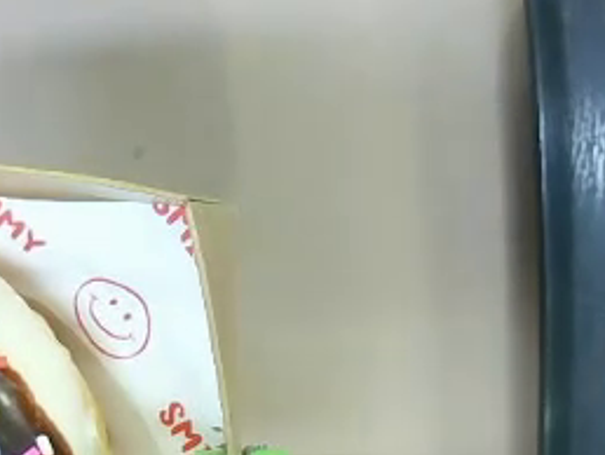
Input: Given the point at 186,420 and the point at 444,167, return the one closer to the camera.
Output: point at 186,420
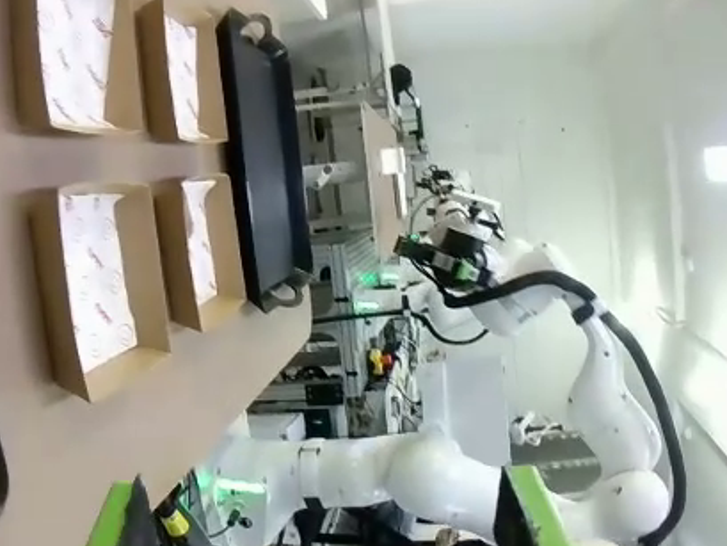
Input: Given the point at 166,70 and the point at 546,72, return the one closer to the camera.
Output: point at 166,70
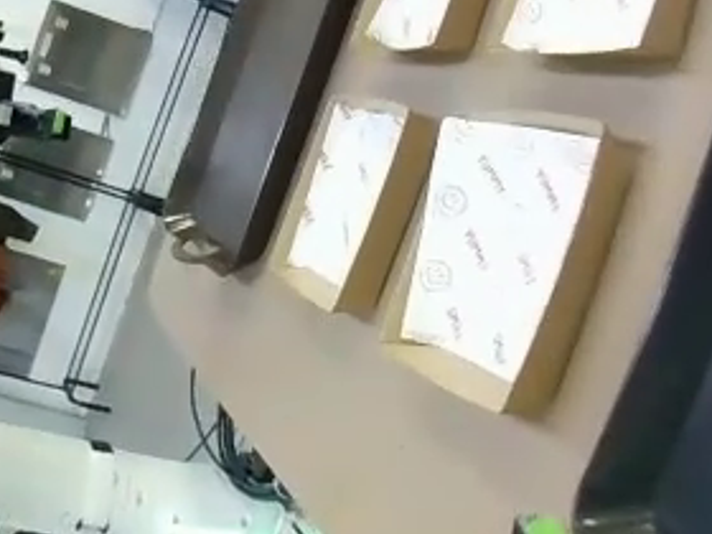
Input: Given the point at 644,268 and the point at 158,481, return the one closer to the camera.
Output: point at 644,268
